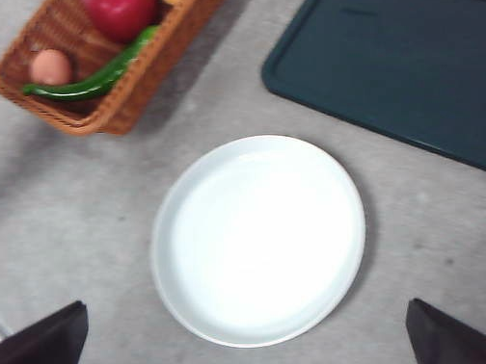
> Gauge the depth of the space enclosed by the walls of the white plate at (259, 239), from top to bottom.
12 mm
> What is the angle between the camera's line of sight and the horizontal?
58°
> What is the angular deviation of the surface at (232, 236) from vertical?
90°
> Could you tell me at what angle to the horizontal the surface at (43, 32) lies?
87°
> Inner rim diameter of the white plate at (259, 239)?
180 mm
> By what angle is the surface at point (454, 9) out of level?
0°
